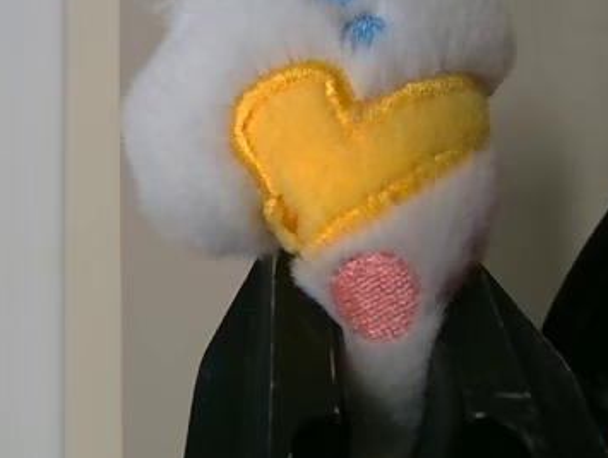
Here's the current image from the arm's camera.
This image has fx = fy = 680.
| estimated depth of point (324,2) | 7.0 centimetres |
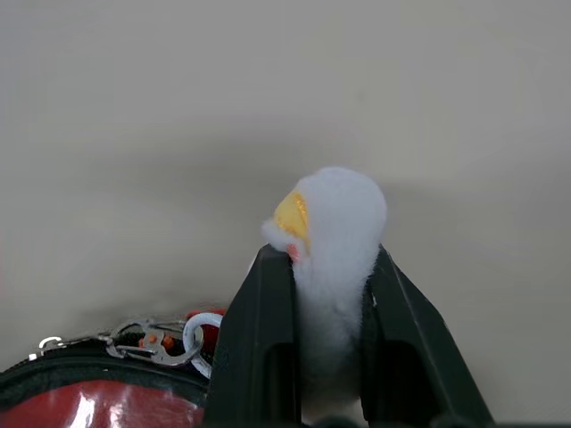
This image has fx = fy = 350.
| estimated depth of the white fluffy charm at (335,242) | 6.9 centimetres |
